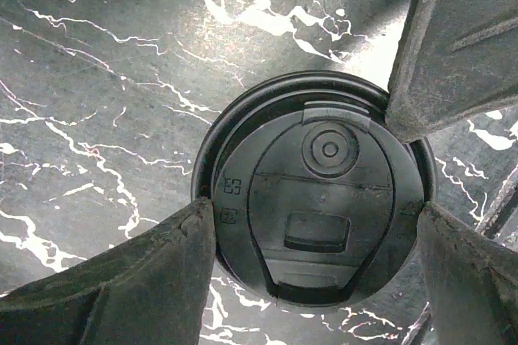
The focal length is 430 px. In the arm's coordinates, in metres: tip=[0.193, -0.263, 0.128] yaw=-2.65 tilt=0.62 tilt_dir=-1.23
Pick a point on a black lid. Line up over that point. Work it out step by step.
Black lid: pixel (315, 184)
Spot straight below the gripper: (317, 207)
Offset right in the picture ≈ -0.001 m
Offset up in the picture ≈ 0.011 m
Picture right, in the arm's axes = (cos(yaw), sin(yaw)) = (cos(-2.65), sin(-2.65)) = (-0.882, -0.472)
Picture up, in the arm's axes = (-sin(yaw), cos(yaw)) = (0.472, -0.882)
Move = offset right × picture right + offset up × picture up = -0.001 × (-0.882, -0.472) + 0.011 × (0.472, -0.882) = (0.006, -0.009) m
Goal = tip + move = (0.193, -0.263) + (0.006, -0.009) = (0.199, -0.272) m
Distance to move = √(0.006² + (-0.009)²) = 0.011 m
Lined up before the move (within 0.02 m)? 0.011 < 0.02, so yes
